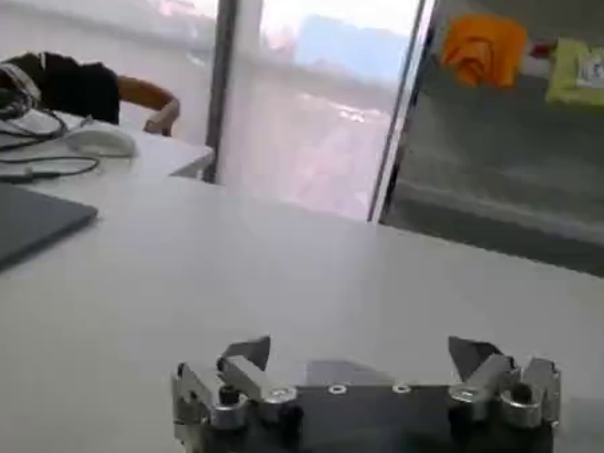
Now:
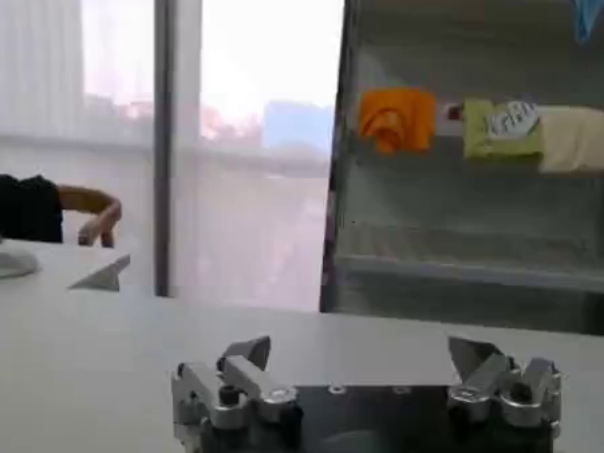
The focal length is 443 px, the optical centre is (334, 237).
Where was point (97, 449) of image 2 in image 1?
[251, 317]
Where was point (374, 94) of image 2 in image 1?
[465, 20]
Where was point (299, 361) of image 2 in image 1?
[401, 271]
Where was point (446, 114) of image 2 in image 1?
[530, 52]
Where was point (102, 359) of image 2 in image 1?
[226, 243]
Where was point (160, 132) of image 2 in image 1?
[222, 32]
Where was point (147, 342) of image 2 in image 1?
[261, 234]
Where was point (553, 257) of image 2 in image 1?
out of view
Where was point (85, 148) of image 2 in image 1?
[144, 38]
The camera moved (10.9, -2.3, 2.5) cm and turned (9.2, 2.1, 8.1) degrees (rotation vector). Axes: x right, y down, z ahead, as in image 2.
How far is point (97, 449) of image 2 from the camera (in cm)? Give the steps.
Match in image 1: (251, 317)
Lens distortion: small
Without the rotation = (251, 317) rotated by (-9.2, -2.1, -8.1) degrees = (248, 407)
Parallax in x = 248 - 97 = 151 px
Pixels from centre = 248 - 334 = -86 px
Depth = (focal length * move right - pixels from centre * move ahead) / parallax = (443 * 10.9 - (-86) * 2.5) / 151 = (4828.7 - (-215)) / 151 = 5043.7 / 151 = 33.4 cm
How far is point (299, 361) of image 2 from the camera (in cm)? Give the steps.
Match in image 1: (401, 271)
Lens distortion: small
Without the rotation = (401, 271) rotated by (-9.2, -2.1, -8.1) degrees = (395, 335)
Parallax in x = 395 - 299 = 96 px
Pixels from centre = 395 - 334 = 61 px
Depth = (focal length * move right - pixels from centre * move ahead) / parallax = (443 * 10.9 - 61 * 2.5) / 96 = (4828.7 - 152.5) / 96 = 4676.2 / 96 = 48.7 cm
